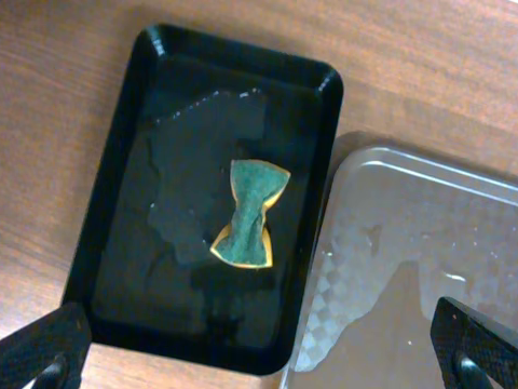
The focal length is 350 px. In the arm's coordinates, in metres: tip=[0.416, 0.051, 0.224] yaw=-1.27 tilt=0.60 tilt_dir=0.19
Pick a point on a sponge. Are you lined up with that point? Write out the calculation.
Sponge: at (242, 246)
Spot straight below the gripper: (243, 268)
Gap right in the image ≈ -0.002 m
Gap up in the image ≈ 0.018 m
Image right, in the arm's axes = (cos(yaw), sin(yaw)) = (cos(-1.27), sin(-1.27)) = (0.296, -0.955)
Image up, in the arm's axes = (-sin(yaw), cos(yaw)) = (0.955, 0.296)
Move = gap right · image right + gap up · image up = -0.002 · (0.296, -0.955) + 0.018 · (0.955, 0.296) = (0.017, 0.007) m
Goal = tip + move = (0.416, 0.051) + (0.017, 0.007) = (0.433, 0.058) m
Distance to move = √(0.017² + 0.007²) = 0.018 m
Lined up (within 0.02 m)? 0.018 < 0.02, so yes
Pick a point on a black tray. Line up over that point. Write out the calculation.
Black tray: at (225, 101)
Spot straight below the gripper: (243, 268)
Gap right in the image ≈ -0.021 m
Gap up in the image ≈ 0.159 m
Image right, in the arm's axes = (cos(yaw), sin(yaw)) = (cos(-1.27), sin(-1.27)) = (0.296, -0.955)
Image up, in the arm's axes = (-sin(yaw), cos(yaw)) = (0.955, 0.296)
Move = gap right · image right + gap up · image up = -0.021 · (0.296, -0.955) + 0.159 · (0.955, 0.296) = (0.146, 0.067) m
Goal = tip + move = (0.416, 0.051) + (0.146, 0.067) = (0.562, 0.118) m
Distance to move = √(0.146² + 0.067²) = 0.161 m
Already lined up (within 0.02 m)? 0.161 ≥ 0.02, so no
